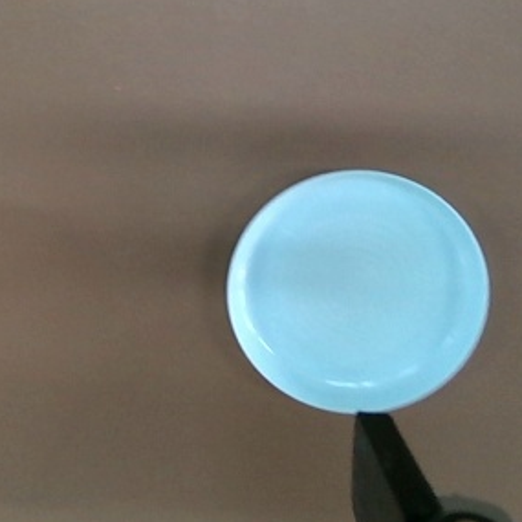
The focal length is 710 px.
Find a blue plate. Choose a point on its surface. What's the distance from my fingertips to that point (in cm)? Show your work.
Where the fingertips would meet: pixel (152, 427), depth ~ 16.4 cm
Blue plate: pixel (359, 290), depth ~ 51.8 cm
Forward = object depth - fingertip depth = 51.8 - 16.4 = 35.4 cm
Right of the fingertips ~ 12.8 cm
Down from the fingertips ~ 2.8 cm
Distance = sqrt(forward**2 + right**2 + down**2) = sqrt(35.4**2 + 12.8**2 + 2.8**2) = 37.7 cm
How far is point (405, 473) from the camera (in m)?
0.122
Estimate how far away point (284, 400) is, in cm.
54.4
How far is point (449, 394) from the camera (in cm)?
53.0
